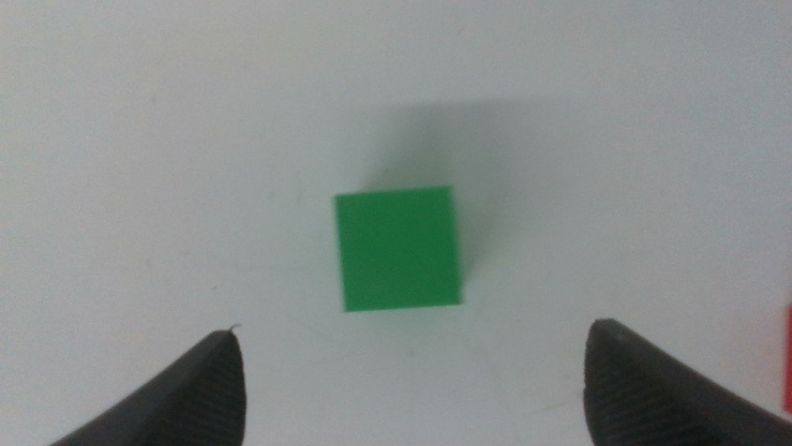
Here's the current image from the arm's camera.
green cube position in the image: (399, 245)
